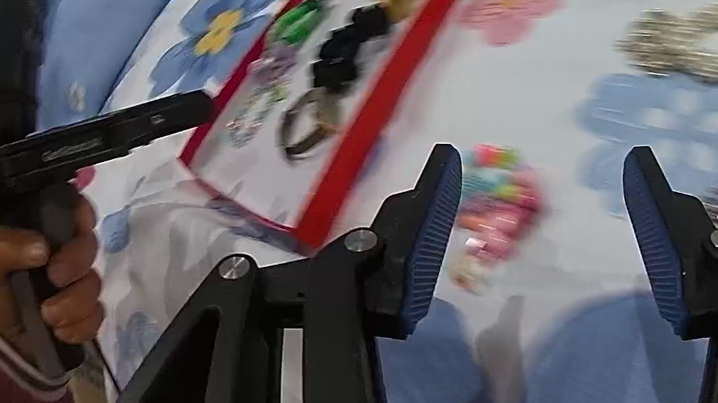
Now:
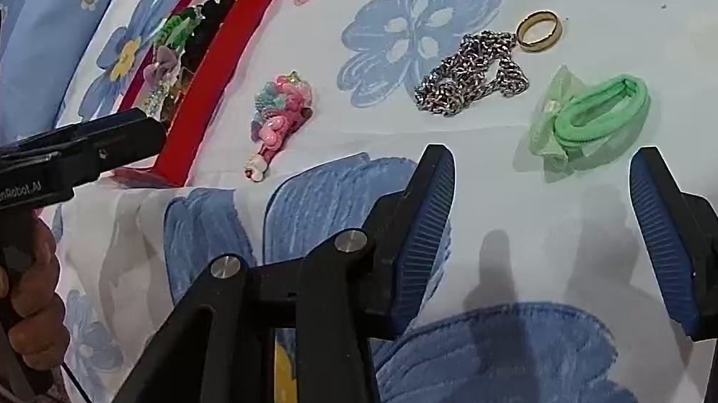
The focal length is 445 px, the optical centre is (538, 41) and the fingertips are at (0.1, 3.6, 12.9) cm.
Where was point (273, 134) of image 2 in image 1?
[500, 234]
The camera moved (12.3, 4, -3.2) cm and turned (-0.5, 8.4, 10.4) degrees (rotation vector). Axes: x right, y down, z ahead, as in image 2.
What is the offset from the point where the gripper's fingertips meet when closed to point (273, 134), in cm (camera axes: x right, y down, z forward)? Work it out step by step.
In image 1: (500, 234)
Lens distortion: too large to triangulate
Depth by eye: about 22.0 cm
Right of the camera: about -15.3 cm
Down from the camera: about 5.4 cm
Offset = (right, down, depth) - fingertips = (-15.3, 5.4, 22.0) - (0.1, 3.6, 12.9) = (-15.4, 1.8, 9.1) cm
If I closed now, would that point be between the fingertips? no
